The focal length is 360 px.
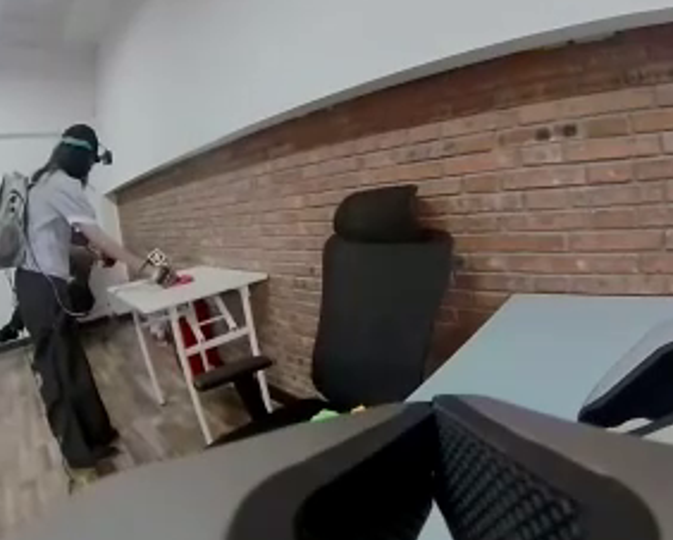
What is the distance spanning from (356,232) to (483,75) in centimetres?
59.6

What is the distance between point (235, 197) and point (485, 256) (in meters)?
1.292

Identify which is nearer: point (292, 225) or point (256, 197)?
point (292, 225)

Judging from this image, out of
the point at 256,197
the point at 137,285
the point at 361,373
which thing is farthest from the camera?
the point at 137,285

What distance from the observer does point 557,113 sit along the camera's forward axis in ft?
2.361

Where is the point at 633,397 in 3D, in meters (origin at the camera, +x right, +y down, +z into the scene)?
(0.181, 0.088, 0.176)

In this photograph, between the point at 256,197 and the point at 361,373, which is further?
the point at 256,197

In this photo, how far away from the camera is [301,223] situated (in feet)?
4.814

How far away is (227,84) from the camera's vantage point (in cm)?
146.5

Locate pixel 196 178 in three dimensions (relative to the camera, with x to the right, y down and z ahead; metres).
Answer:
(-0.828, -0.517, 2.060)

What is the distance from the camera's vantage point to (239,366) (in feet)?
3.265

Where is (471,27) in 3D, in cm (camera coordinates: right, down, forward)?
(30.4, -58.2, 70.2)

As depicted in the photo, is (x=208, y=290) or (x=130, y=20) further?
(x=130, y=20)

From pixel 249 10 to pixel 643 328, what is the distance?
5.607 feet

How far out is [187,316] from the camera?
1537 mm

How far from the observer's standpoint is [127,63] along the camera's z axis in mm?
2428

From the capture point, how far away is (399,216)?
99.0cm

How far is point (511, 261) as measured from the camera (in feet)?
2.936

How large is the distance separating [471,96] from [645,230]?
580 mm

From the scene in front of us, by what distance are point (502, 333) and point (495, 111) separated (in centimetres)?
58.3

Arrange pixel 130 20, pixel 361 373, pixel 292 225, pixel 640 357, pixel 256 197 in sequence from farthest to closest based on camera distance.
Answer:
pixel 130 20 → pixel 256 197 → pixel 292 225 → pixel 361 373 → pixel 640 357

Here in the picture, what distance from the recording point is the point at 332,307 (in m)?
1.133

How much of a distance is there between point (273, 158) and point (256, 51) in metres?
0.448
